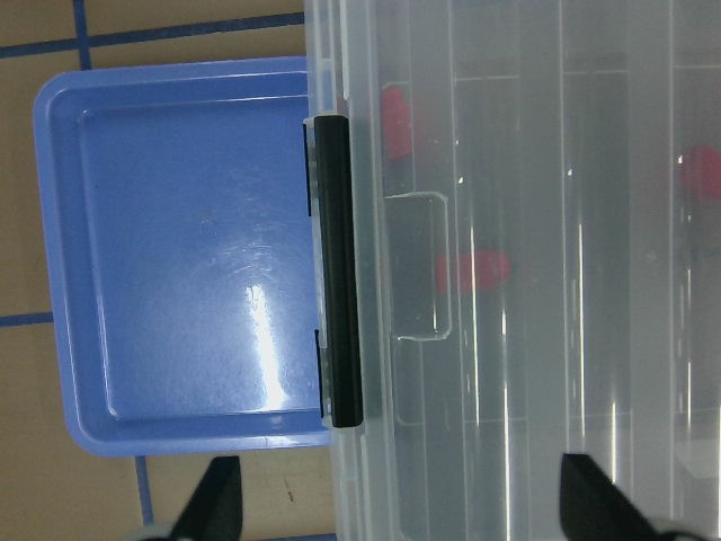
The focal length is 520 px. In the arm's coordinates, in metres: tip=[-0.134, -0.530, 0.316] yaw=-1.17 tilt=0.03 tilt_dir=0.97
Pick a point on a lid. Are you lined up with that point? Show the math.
Lid: pixel (178, 242)
Where the gripper would land: (383, 309)
Error right in the image ≈ -0.184 m
Error up in the image ≈ 0.061 m
Image right, in the arm's axes = (cos(yaw), sin(yaw)) = (cos(-1.17), sin(-1.17)) = (0.390, -0.921)
Image up, in the arm's axes = (-sin(yaw), cos(yaw)) = (0.921, 0.390)
Move = error right × image right + error up × image up = -0.184 × (0.390, -0.921) + 0.061 × (0.921, 0.390) = (-0.016, 0.193) m
Target = tip + move = (-0.134, -0.530) + (-0.016, 0.193) = (-0.150, -0.337) m
Distance to move = √((-0.016)² + 0.193²) = 0.194 m
Lined up (within 0.02 m)? 0.194 ≥ 0.02, so no
